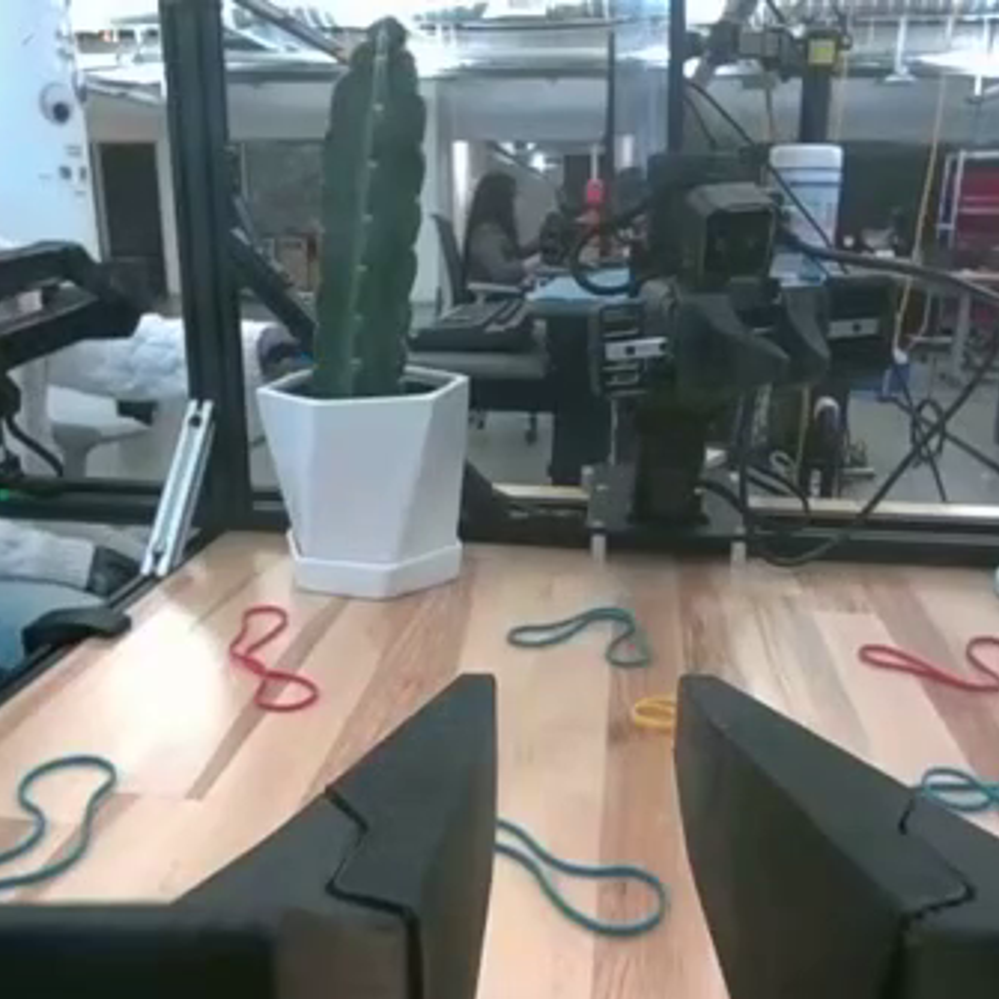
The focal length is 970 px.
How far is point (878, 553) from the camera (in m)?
0.747
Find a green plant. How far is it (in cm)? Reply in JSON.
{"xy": [377, 129], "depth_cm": 59.5}
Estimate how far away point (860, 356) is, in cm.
58.8
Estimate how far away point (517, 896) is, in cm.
37.4
